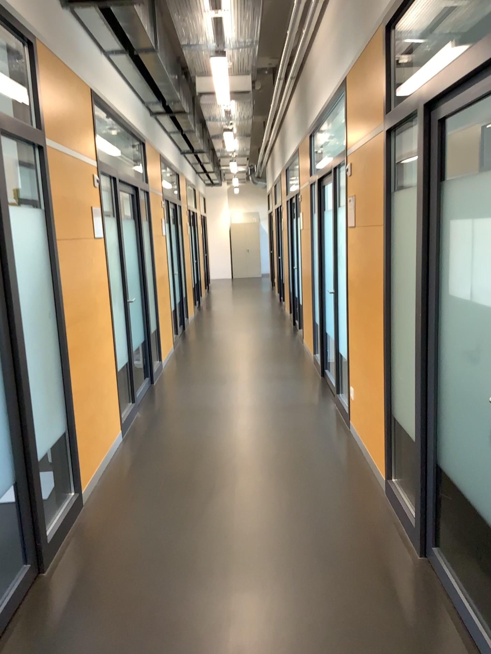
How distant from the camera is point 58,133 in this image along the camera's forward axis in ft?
10.1

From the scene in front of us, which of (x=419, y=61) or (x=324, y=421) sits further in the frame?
(x=324, y=421)

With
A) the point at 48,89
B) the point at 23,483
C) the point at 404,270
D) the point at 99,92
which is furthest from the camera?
the point at 99,92

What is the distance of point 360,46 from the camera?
3715mm

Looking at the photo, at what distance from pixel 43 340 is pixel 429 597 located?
2.18 meters

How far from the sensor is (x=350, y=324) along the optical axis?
11.9 feet

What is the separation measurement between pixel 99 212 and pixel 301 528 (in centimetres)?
251

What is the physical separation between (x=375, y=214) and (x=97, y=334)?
1.99 m

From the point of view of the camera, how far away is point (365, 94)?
321cm

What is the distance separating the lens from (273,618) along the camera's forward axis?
2236 mm

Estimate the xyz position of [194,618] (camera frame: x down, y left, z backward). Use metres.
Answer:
(1.23, 0.21, -2.26)

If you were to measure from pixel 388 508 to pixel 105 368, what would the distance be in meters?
2.09

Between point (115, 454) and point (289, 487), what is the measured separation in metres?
1.36

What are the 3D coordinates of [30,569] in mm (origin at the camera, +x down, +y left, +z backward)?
(1151, 984, -2514)

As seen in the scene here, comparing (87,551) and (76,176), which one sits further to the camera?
(76,176)

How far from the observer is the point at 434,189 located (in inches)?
87.0

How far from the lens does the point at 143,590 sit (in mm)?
2451

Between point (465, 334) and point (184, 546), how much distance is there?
173 cm

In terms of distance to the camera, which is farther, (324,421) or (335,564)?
(324,421)

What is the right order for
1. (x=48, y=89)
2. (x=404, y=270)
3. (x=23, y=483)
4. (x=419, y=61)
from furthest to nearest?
(x=419, y=61) → (x=48, y=89) → (x=404, y=270) → (x=23, y=483)

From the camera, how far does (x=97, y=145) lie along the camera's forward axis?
394cm

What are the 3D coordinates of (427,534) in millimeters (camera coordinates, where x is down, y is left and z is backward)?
(1008, -859, -2568)

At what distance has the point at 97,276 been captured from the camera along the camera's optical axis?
3.76m
